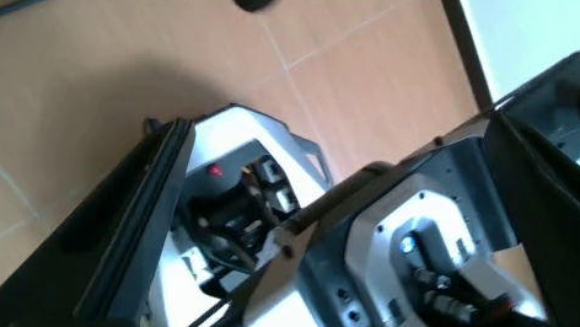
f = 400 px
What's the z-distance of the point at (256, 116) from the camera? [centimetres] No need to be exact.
The point at (256, 116) sits about 104 cm away.
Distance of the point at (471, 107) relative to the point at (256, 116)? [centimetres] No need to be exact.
They're about 118 cm apart.
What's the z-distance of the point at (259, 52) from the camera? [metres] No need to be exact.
The depth is 1.29 m.
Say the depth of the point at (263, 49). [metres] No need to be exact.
Roughly 1.30 m from the viewpoint.
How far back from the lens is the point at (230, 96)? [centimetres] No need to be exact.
Maybe 126 cm.
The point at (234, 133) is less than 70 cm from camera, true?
No.
